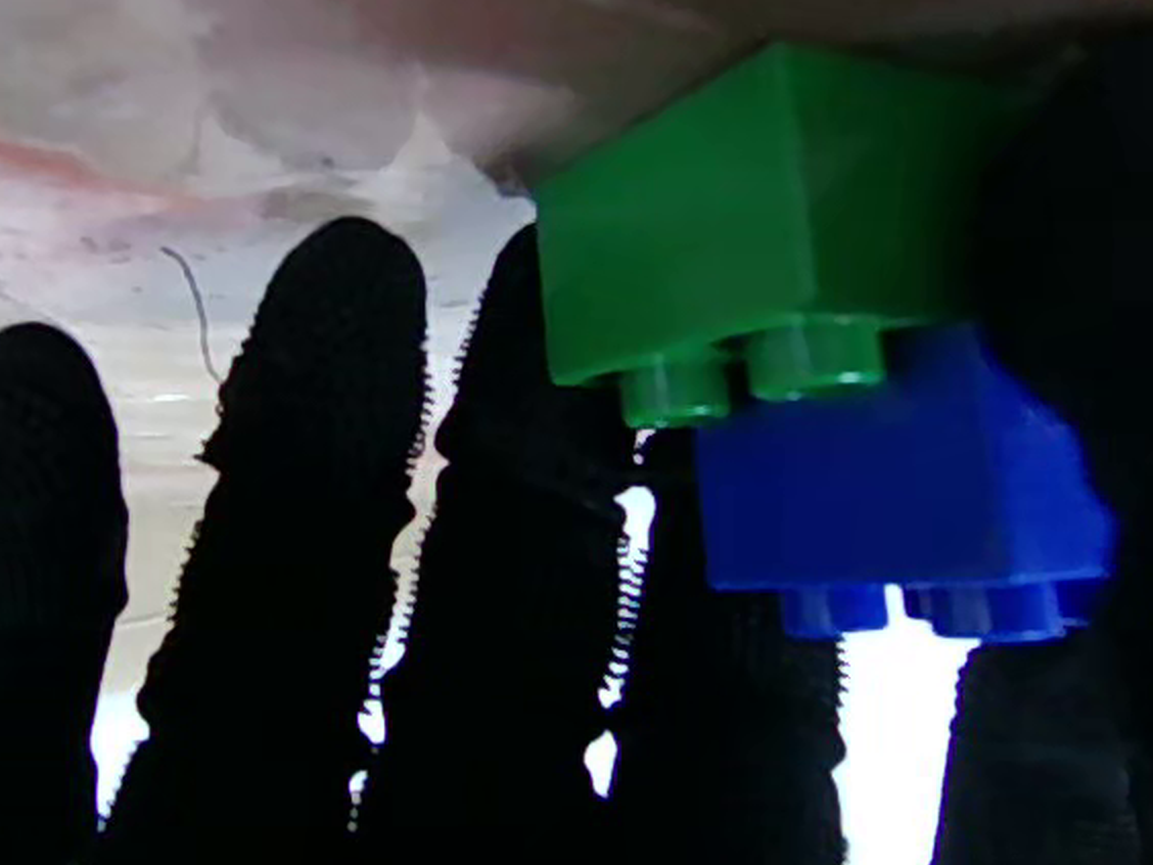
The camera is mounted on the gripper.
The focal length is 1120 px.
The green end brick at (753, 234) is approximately 24 millimeters in width.
